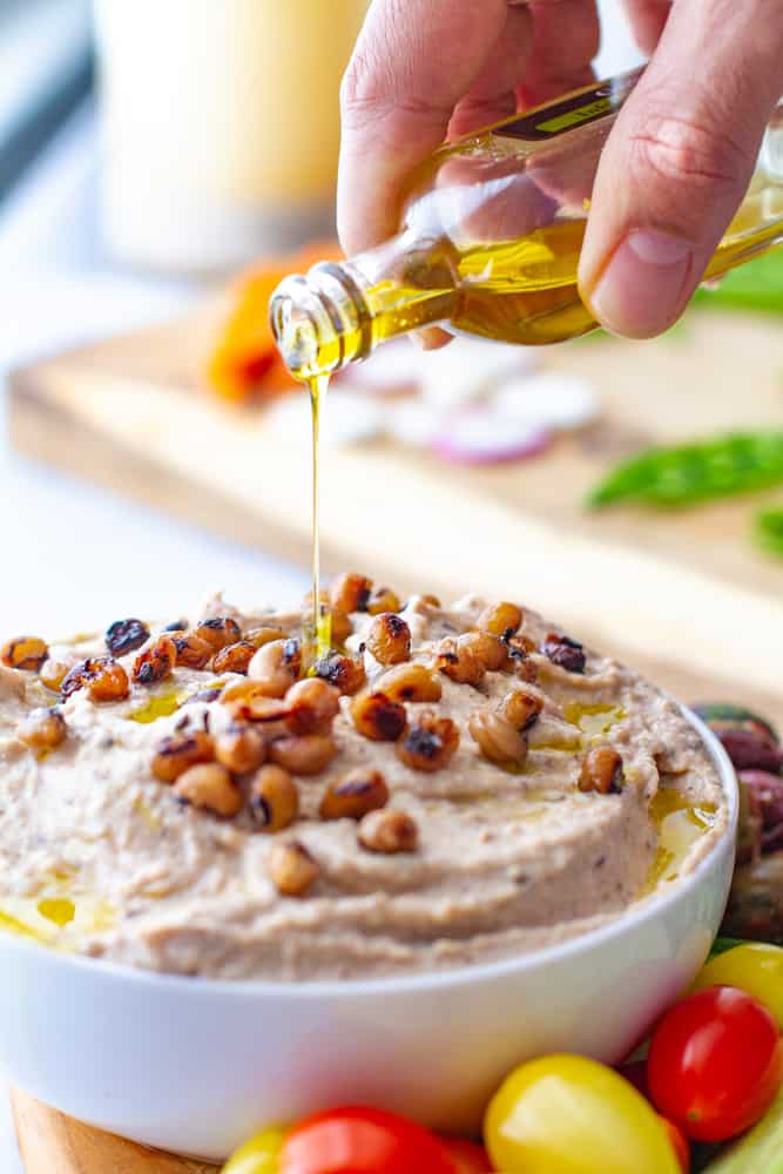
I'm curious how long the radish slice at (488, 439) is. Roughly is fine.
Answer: Approximately 4 cm
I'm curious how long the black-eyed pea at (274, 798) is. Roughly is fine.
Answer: Approximately 1 cm
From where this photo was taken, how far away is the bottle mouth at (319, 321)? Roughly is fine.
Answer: Approximately 40 cm
